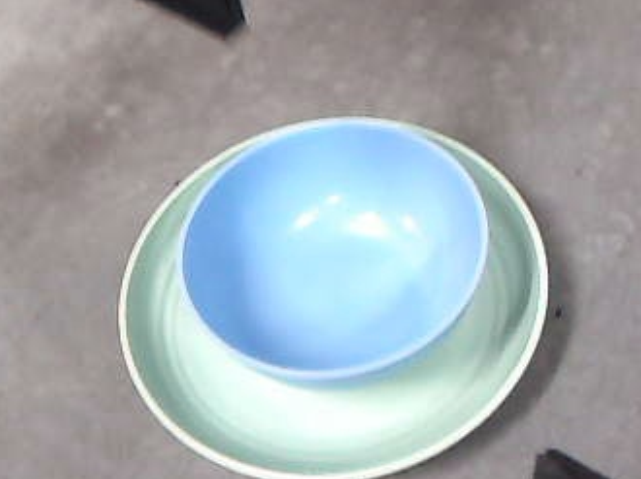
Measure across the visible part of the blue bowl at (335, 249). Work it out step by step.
Actual size ≈ 13.1 cm
Edges: (234, 349), (437, 146)
Size in the image = √((437 - 234)² + (349 - 146)²) = 287 px
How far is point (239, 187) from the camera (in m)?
0.43
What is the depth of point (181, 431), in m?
0.39
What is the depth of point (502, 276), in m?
0.41
